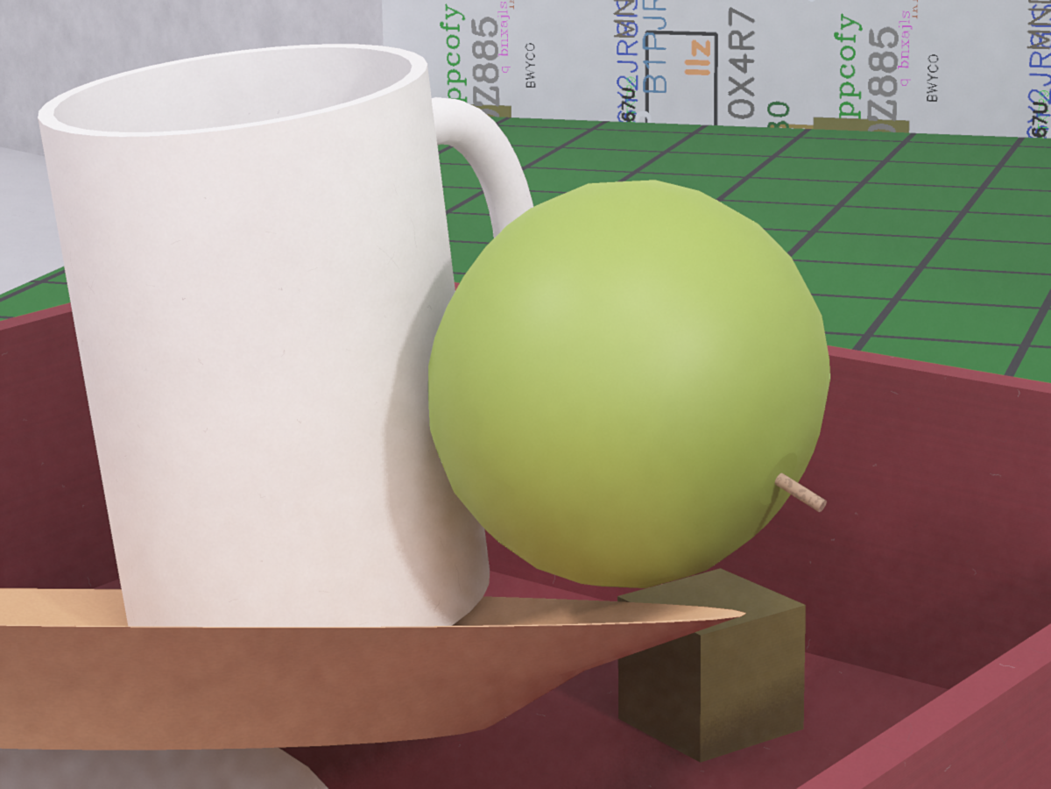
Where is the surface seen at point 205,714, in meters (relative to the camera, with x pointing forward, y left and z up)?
(0.359, 0.047, -0.047)

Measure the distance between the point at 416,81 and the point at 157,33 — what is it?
444.9 centimetres

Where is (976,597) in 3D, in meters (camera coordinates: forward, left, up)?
(0.534, -0.098, -0.044)

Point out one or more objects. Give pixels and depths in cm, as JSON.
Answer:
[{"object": "block", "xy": [718, 670], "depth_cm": 50.6}]

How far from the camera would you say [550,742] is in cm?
52.0

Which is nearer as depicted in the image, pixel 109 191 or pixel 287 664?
pixel 287 664

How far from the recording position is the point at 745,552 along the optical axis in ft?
1.87

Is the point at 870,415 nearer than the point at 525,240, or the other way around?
the point at 525,240

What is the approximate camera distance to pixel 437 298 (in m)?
0.48

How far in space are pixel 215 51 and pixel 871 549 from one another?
4.25m

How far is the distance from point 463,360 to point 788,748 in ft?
0.40

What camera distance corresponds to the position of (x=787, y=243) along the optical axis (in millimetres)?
998

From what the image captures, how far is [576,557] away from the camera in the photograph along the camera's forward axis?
1.498 ft

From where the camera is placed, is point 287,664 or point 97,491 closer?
point 287,664

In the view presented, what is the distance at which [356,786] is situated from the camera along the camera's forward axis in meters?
0.50

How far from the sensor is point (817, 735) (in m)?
0.52

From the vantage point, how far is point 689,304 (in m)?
0.44

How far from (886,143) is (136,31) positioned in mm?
3825
